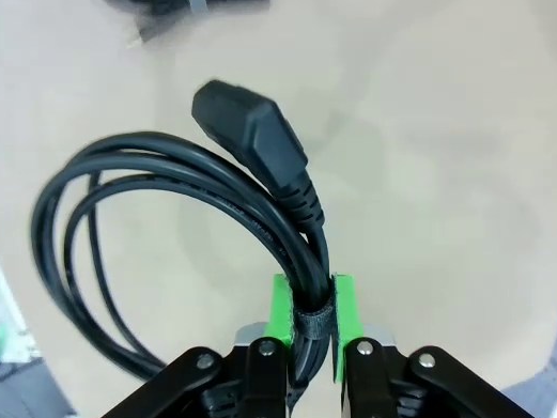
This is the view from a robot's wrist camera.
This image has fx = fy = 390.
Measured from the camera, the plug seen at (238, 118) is 10 cm away.
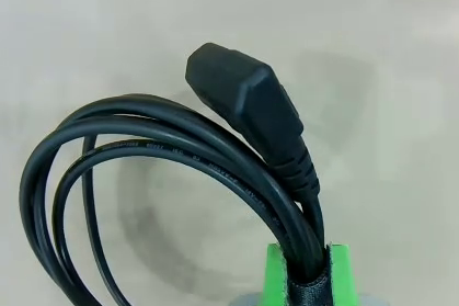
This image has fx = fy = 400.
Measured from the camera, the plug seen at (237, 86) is 10 cm away.
